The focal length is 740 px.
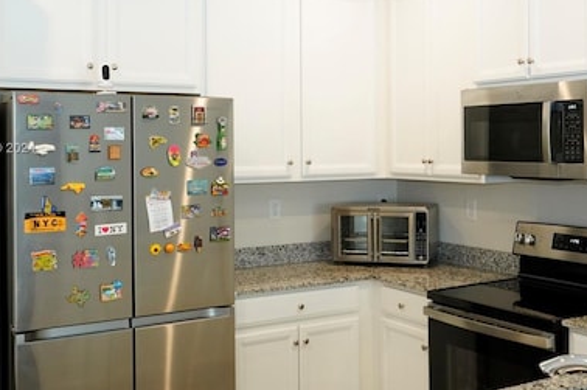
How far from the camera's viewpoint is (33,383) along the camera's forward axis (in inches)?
112

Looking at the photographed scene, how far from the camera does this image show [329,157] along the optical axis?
149 inches

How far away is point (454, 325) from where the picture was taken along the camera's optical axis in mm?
3148

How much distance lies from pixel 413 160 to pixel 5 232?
1953 mm

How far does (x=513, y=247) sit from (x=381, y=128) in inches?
37.2

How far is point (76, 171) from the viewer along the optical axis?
286 centimetres

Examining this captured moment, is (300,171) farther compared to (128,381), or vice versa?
(300,171)

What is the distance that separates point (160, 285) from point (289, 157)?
3.22 feet

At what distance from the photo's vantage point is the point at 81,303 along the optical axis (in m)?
2.89

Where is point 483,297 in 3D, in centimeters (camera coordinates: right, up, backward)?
(81, -44, -314)

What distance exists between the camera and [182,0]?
3348 mm

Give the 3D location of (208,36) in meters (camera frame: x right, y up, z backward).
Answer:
(-0.39, 0.74, -3.43)

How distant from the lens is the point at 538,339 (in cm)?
273

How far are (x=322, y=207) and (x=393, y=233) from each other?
49cm

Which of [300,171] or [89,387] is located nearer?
[89,387]

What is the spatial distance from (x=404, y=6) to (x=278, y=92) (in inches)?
32.5

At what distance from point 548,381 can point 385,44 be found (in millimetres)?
2388

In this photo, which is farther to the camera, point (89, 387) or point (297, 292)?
point (297, 292)

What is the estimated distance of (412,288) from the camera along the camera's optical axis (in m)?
3.43

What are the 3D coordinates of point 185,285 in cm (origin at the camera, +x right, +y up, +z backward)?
(-44, -37, -310)

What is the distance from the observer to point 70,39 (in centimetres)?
313
